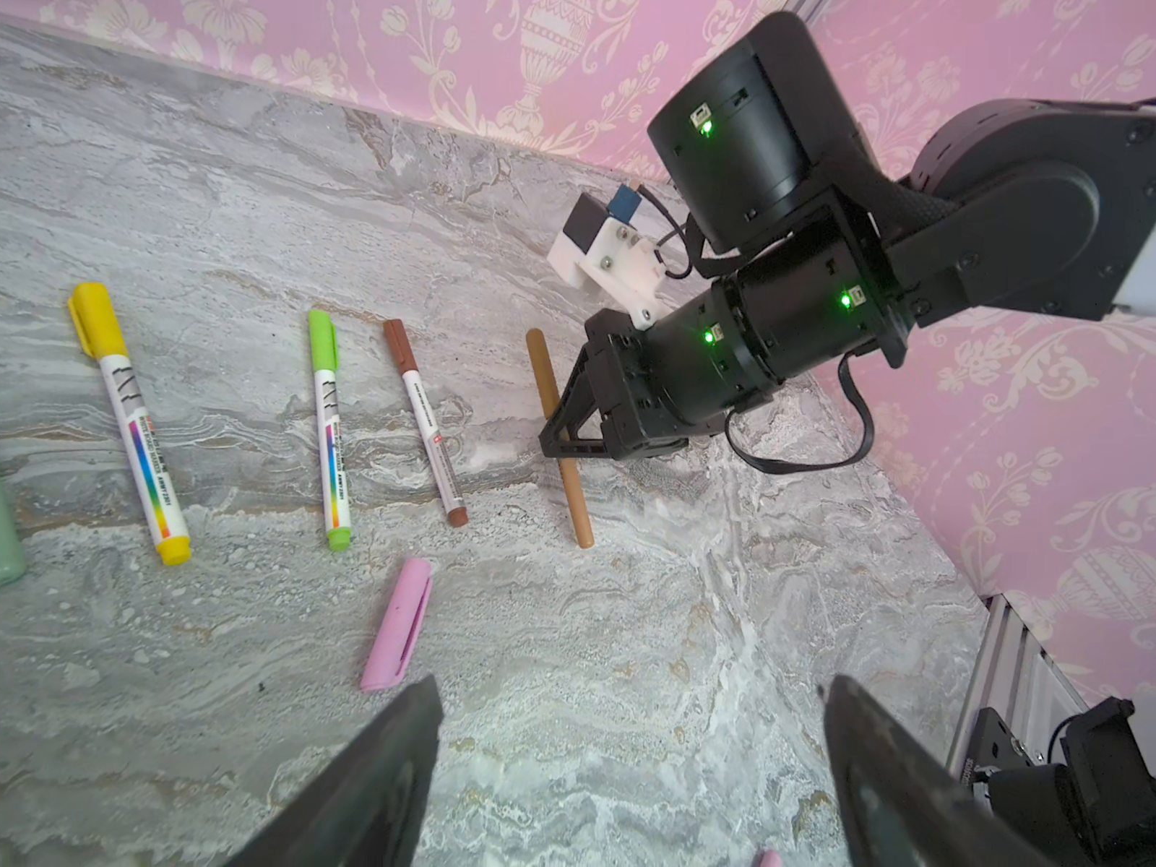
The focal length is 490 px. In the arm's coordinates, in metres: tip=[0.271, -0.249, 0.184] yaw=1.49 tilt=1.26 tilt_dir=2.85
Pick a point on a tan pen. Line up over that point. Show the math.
Tan pen: at (574, 503)
Where the gripper would land: (402, 810)
Gap right in the image ≈ 0.062 m
Gap up in the image ≈ 0.154 m
Image right, in the arm's axes = (cos(yaw), sin(yaw)) = (cos(1.49), sin(1.49)) = (0.081, 0.997)
Image up, in the arm's axes = (-sin(yaw), cos(yaw)) = (-0.997, 0.081)
Move = gap right × image right + gap up × image up = 0.062 × (0.081, 0.997) + 0.154 × (-0.997, 0.081) = (-0.149, 0.074) m
Goal = tip + move = (0.271, -0.249) + (-0.149, 0.074) = (0.122, -0.175) m
Length of the move = √((-0.149)² + 0.074²) = 0.166 m
Lined up before moving (within 0.02 m)? 0.166 ≥ 0.02, so no
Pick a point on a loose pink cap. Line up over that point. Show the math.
Loose pink cap: at (397, 626)
Where the gripper would land: (402, 810)
Gap right in the image ≈ -0.023 m
Gap up in the image ≈ 0.063 m
Image right, in the arm's axes = (cos(yaw), sin(yaw)) = (cos(1.49), sin(1.49)) = (0.081, 0.997)
Image up, in the arm's axes = (-sin(yaw), cos(yaw)) = (-0.997, 0.081)
Move = gap right × image right + gap up × image up = -0.023 × (0.081, 0.997) + 0.063 × (-0.997, 0.081) = (-0.065, -0.018) m
Goal = tip + move = (0.271, -0.249) + (-0.065, -0.018) = (0.206, -0.267) m
Length of the move = √((-0.065)² + (-0.018)²) = 0.067 m
Lined up before moving (within 0.02 m)? 0.067 ≥ 0.02, so no
